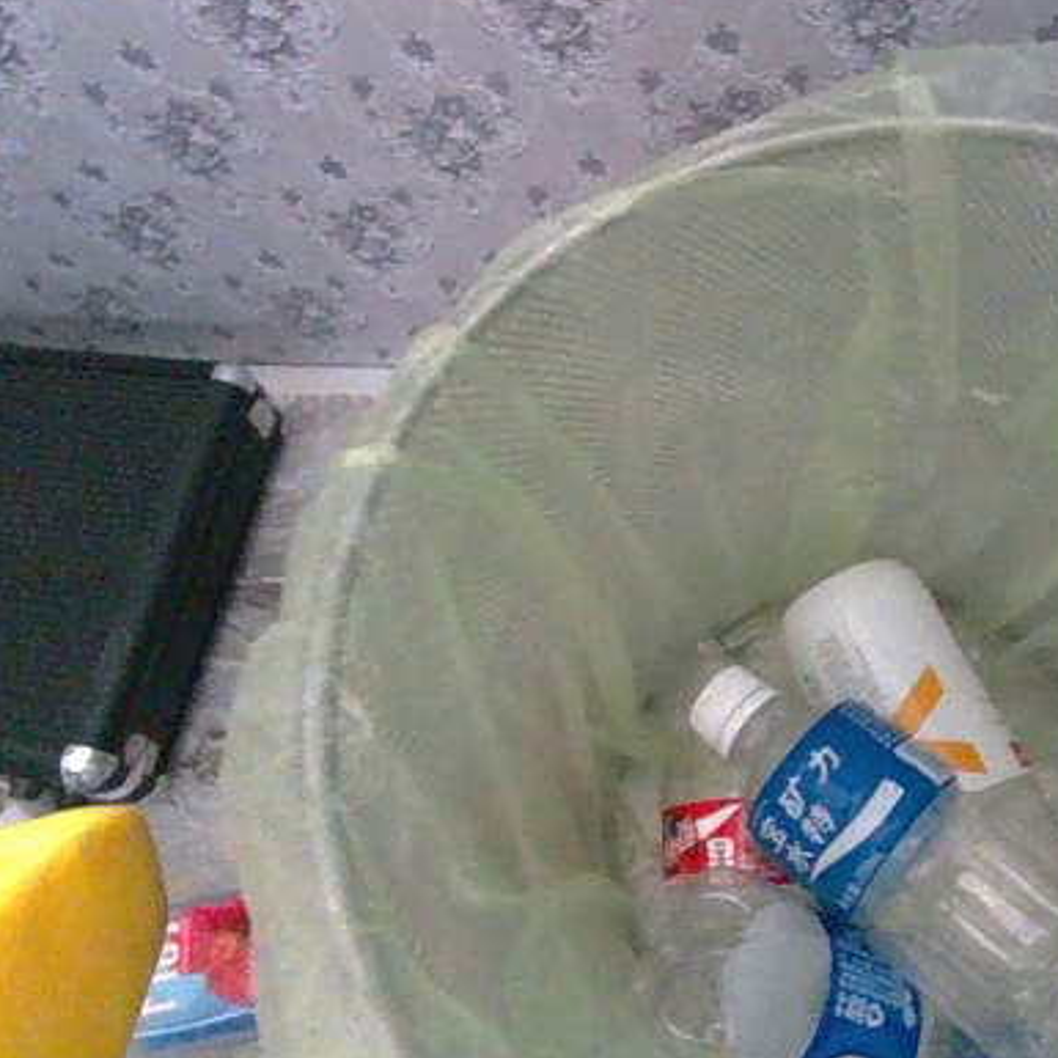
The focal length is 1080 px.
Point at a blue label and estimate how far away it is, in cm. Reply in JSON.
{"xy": [853, 787], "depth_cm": 35.4}
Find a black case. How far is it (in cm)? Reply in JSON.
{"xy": [15, 526], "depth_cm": 49.4}
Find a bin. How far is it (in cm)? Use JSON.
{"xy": [1053, 328], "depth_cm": 30.6}
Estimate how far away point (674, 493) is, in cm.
36.7
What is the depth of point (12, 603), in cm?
47.6
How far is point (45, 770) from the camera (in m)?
0.441
